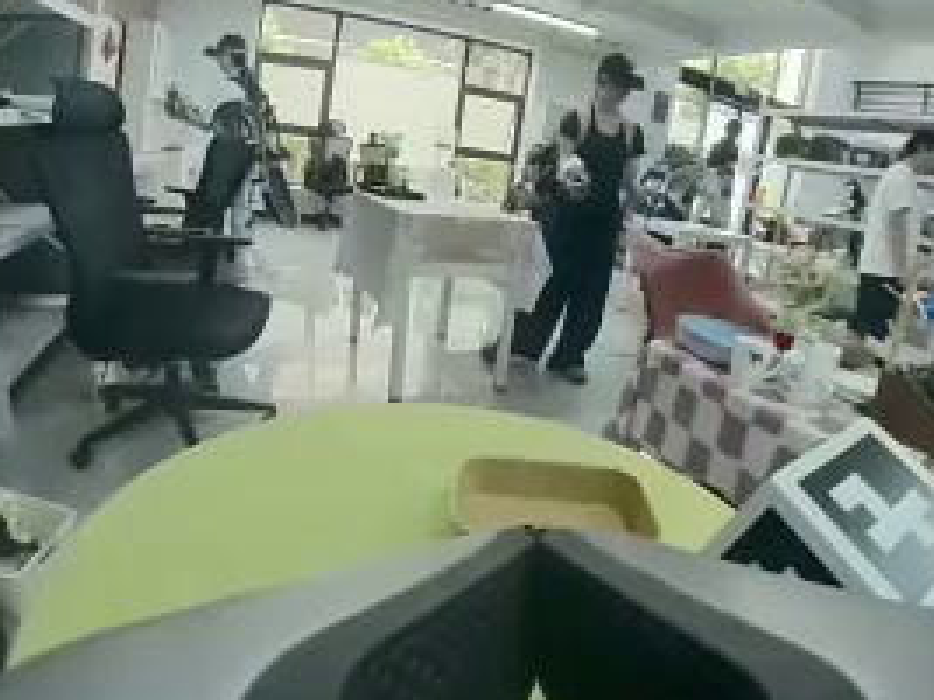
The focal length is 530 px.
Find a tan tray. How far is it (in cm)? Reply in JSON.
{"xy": [498, 491], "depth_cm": 47.4}
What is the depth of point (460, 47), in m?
5.367
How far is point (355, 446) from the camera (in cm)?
52.4
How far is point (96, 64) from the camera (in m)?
2.035
